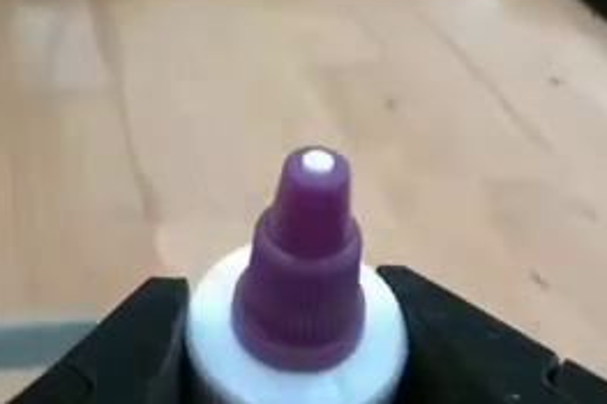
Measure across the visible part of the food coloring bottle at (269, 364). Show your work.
True size ~ 2.3 cm
Opposite edges: (193, 360), (400, 371)
Size in pixels = sqrt((400 - 193)**2 + (371 - 360)**2) = 207 px
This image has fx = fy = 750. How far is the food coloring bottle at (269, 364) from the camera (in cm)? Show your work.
Distance from the camera = focal length * true size / size in pixels = 750 * 2.3 / 207 = 8.3 cm
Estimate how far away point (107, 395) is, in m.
0.067
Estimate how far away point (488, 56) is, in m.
0.394
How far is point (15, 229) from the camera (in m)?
0.262
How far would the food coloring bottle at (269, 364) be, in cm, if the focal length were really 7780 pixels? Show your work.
Distance from the camera = focal length * true size / size in pixels = 7780 * 2.3 / 207 = 86.4 cm
